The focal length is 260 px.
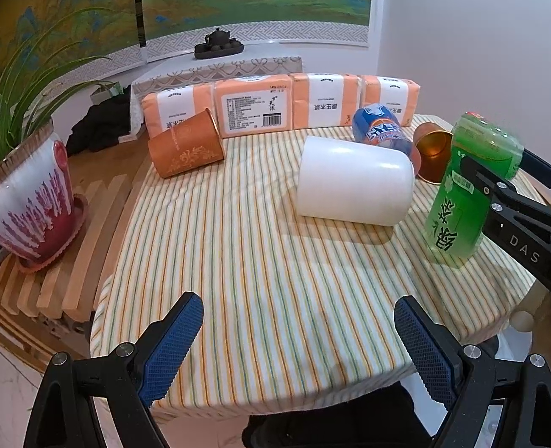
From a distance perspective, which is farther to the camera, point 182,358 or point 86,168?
point 86,168

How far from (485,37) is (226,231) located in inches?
48.78

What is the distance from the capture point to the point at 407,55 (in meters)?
1.17

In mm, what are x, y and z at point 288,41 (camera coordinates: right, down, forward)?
(56, -1163, 1371)

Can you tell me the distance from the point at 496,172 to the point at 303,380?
0.20 meters

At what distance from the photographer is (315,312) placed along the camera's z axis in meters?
0.18

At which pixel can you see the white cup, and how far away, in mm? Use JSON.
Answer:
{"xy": [355, 187], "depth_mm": 202}

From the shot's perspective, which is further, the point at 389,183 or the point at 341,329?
the point at 389,183

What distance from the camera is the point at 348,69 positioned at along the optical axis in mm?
1544

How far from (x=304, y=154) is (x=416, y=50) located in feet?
4.86

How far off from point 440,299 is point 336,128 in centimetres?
31.3

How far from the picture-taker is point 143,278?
8.14 inches

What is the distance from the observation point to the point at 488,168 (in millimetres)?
134

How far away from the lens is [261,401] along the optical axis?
0.453 feet

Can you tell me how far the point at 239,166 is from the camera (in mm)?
321

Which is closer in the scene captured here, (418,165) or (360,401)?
(418,165)

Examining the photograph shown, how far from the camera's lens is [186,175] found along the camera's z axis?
31.6 centimetres

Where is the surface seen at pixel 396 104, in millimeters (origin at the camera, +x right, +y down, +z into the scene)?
(201, -203, 373)
